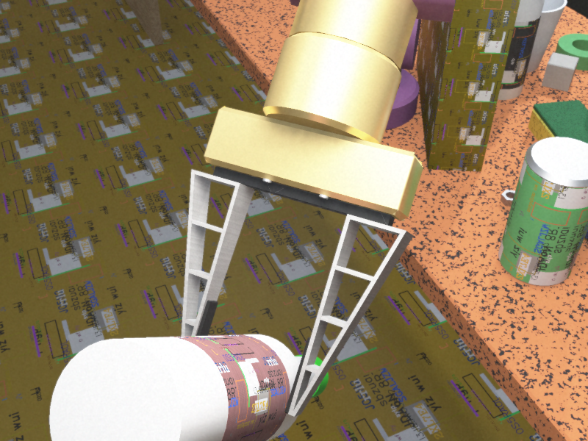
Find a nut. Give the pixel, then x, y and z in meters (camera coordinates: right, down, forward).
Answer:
(507,197), at (0.217, -0.024, 0.696)

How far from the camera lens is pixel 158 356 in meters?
0.26

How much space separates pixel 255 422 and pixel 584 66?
29.98 inches

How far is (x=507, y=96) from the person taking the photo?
846mm

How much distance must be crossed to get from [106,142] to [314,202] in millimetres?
2014

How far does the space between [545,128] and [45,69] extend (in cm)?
228.1

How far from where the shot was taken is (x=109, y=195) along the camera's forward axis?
2.06 metres

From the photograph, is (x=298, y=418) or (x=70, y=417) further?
(x=298, y=418)

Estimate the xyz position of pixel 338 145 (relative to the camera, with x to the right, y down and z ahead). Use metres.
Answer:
(0.023, -0.039, 0.358)

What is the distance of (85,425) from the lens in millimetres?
268

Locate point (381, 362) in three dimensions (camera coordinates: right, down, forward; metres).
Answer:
(0.206, 0.333, 1.602)

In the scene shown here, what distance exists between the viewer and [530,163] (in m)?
0.56

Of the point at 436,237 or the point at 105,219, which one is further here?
the point at 105,219

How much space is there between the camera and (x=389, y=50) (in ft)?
1.16

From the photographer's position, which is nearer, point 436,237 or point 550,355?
point 550,355

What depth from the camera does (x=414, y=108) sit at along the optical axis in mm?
805

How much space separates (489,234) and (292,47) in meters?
0.38

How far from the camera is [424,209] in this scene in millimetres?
695

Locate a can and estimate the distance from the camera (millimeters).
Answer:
[547, 213], 558 millimeters
